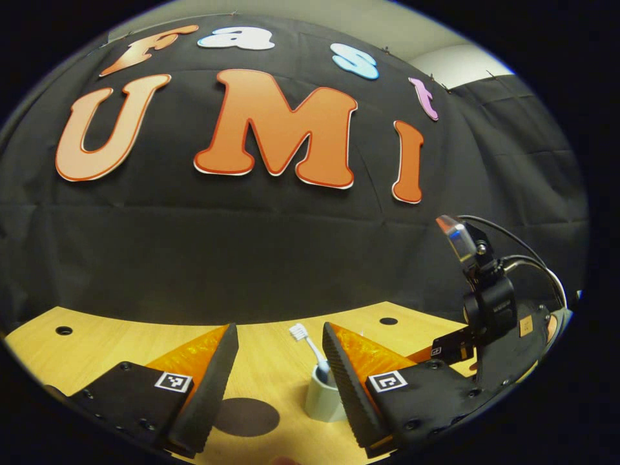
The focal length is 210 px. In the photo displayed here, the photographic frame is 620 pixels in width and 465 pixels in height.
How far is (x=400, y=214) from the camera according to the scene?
64.4 centimetres

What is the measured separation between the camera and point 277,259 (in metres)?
0.486

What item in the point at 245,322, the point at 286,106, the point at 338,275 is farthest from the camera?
the point at 338,275

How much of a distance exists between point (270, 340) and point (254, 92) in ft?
2.214

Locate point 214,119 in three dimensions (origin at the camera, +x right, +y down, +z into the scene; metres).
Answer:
(-0.187, -0.272, 0.339)

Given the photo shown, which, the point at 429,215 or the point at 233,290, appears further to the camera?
the point at 429,215

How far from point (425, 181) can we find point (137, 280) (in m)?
0.955

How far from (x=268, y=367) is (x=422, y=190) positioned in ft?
2.542

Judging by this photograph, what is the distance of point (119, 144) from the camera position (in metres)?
0.244

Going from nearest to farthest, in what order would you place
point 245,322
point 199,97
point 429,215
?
point 199,97 < point 245,322 < point 429,215

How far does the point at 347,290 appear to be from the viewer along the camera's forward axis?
0.615 m

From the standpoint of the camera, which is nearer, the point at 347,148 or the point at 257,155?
the point at 257,155

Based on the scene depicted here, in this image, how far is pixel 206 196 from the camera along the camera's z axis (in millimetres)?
376

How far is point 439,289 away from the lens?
774 mm

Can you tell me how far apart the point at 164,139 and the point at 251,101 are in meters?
0.210

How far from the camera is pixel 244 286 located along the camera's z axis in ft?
1.516

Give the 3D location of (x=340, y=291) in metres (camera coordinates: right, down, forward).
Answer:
(0.095, 0.202, 0.602)

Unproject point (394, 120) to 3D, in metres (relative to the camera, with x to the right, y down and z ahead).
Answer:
(0.306, -0.432, 0.570)

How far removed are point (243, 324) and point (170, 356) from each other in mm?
476

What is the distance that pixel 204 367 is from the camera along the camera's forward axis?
72mm

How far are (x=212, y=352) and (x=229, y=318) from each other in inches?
17.55

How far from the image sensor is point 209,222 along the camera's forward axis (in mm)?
392
